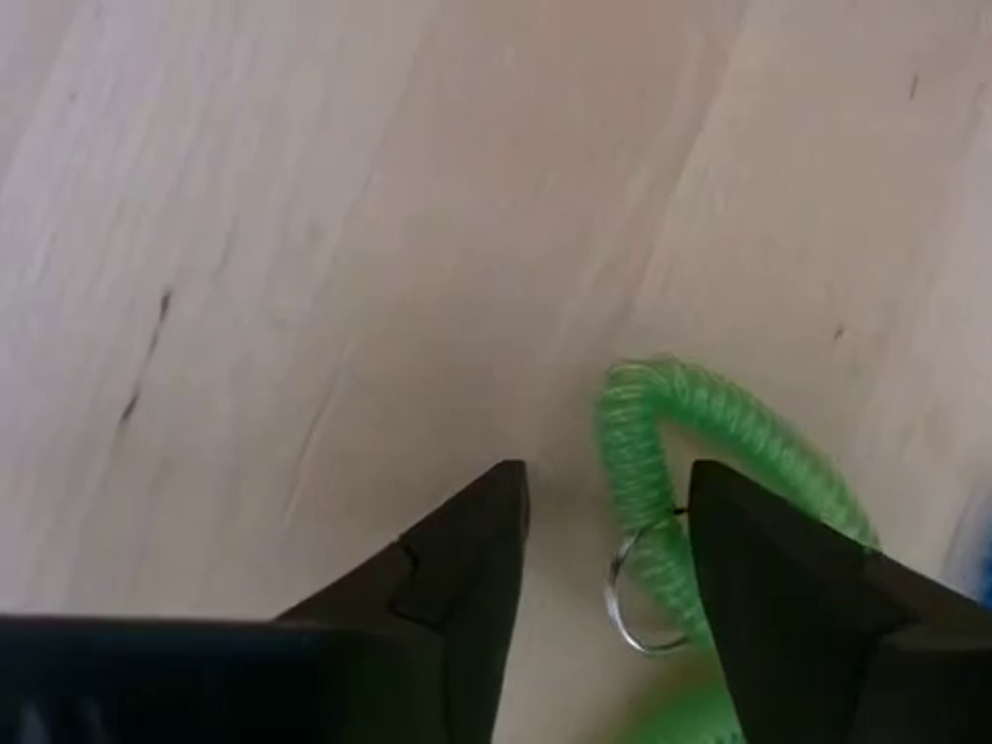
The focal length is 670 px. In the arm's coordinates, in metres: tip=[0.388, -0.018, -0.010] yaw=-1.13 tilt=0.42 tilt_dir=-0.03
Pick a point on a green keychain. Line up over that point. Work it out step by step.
Green keychain: pixel (635, 447)
Spot straight below the gripper: (591, 495)
Gap right in the image ~ 0.003 m
Gap up in the image ~ 0.009 m
Image right, in the arm's axes = (cos(yaw), sin(yaw)) = (cos(-1.13), sin(-1.13)) = (0.427, -0.904)
Image up, in the arm's axes = (-sin(yaw), cos(yaw)) = (0.904, 0.427)
Move = gap right * image right + gap up * image up = 0.003 * (0.427, -0.904) + 0.009 * (0.904, 0.427) = (0.009, 0.001) m
Goal = tip + move = (0.388, -0.018) + (0.009, 0.001) = (0.397, -0.017) m
Length of the move = sqrt(0.009**2 + 0.001**2) = 0.009 m
Lined up before moving (within 0.02 m)? 0.009 < 0.02, so yes
